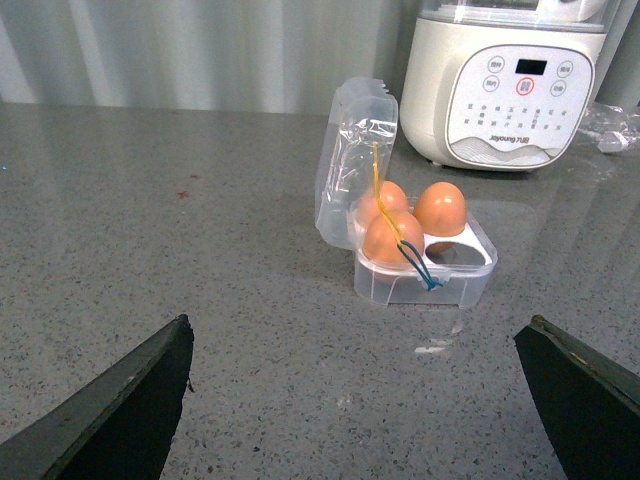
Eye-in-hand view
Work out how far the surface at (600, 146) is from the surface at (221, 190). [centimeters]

about 57 centimetres

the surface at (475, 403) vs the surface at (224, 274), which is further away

the surface at (224, 274)

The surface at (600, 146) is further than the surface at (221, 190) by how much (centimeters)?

about 17 centimetres

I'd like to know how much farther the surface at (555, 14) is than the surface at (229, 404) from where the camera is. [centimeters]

about 21 centimetres

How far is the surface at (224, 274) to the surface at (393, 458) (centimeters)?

about 18 centimetres

